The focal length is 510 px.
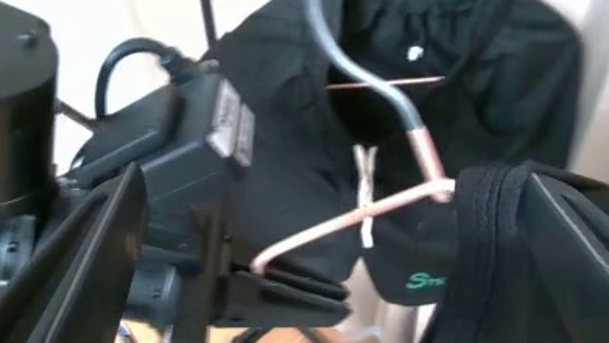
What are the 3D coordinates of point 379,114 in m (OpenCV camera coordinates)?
(0.086, -0.065, 0.592)

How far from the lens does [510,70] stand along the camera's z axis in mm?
541

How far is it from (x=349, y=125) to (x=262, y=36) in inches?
5.61

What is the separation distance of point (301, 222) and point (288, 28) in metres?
0.272

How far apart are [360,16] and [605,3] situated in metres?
0.237

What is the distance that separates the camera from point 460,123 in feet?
1.933

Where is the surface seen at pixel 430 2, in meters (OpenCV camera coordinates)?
(0.130, -0.174, 0.535)

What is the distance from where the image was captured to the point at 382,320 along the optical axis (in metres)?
1.233

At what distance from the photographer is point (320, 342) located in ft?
4.461

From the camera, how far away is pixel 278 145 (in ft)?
1.997

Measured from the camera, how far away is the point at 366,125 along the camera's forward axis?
60.3 centimetres

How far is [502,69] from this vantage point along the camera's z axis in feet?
1.786

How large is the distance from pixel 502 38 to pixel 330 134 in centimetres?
20.3

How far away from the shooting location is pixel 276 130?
58.7 centimetres

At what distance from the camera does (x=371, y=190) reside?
62.9 cm

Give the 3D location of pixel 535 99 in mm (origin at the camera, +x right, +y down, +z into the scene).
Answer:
(248, -77, 553)

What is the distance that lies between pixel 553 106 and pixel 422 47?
15.8 centimetres

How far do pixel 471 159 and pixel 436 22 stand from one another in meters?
0.168
